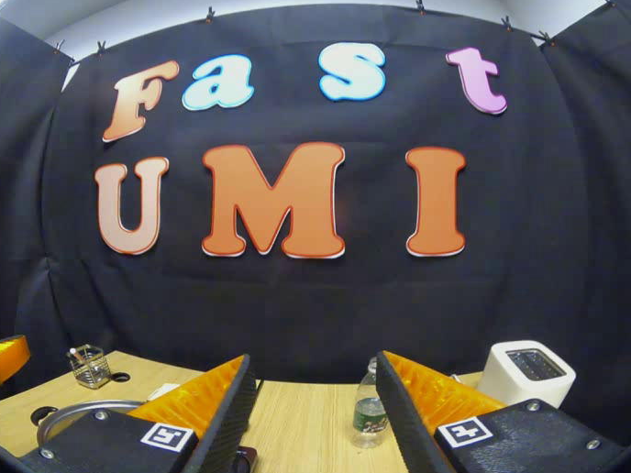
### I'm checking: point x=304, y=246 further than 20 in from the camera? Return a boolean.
true

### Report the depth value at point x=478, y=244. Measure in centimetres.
61.3 cm

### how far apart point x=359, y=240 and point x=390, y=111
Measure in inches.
13.7 in

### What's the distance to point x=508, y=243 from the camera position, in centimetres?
60.7 cm

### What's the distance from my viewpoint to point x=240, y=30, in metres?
0.626 m

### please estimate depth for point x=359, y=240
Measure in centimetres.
62.6 cm

